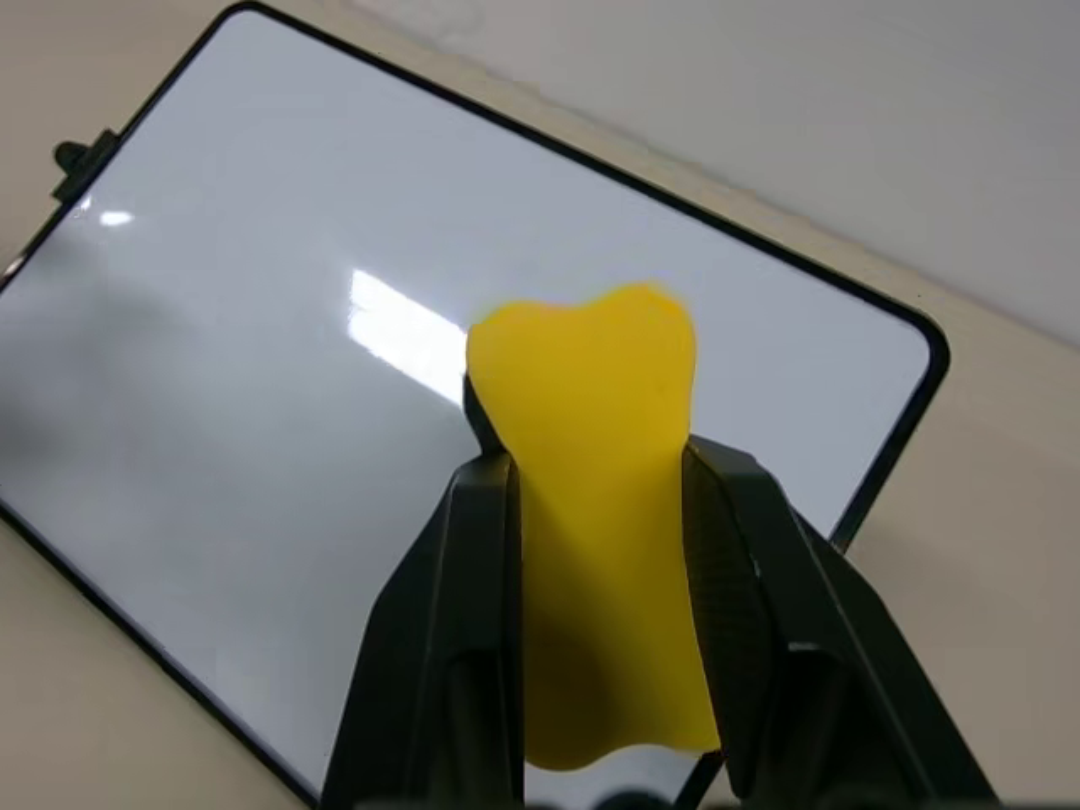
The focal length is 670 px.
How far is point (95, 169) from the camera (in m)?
0.24
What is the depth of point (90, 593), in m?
0.21
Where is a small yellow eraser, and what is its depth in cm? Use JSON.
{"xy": [583, 387], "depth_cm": 9.8}
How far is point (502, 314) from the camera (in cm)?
10.1
